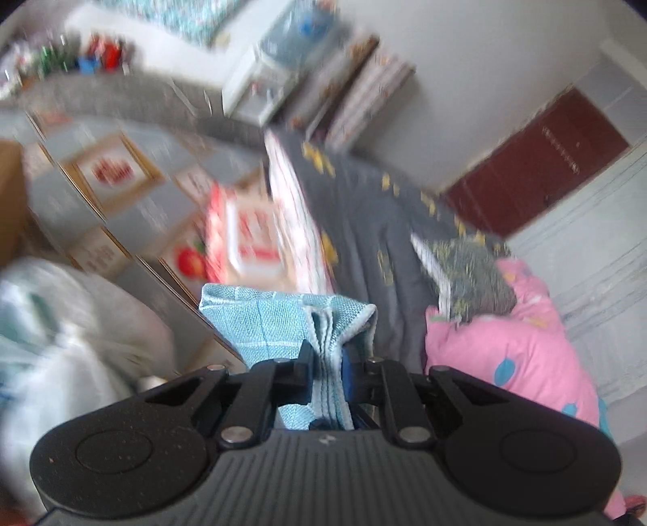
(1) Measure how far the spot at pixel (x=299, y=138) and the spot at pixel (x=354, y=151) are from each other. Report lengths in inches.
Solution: 68 inches.
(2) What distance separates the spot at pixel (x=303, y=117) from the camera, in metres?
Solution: 1.59 metres.
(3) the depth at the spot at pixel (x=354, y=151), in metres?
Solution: 2.11 metres.
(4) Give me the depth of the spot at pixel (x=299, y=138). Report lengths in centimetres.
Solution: 55 centimetres.
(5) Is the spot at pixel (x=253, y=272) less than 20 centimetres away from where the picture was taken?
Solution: No.
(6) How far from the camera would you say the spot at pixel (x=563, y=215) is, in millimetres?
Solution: 1852 millimetres.
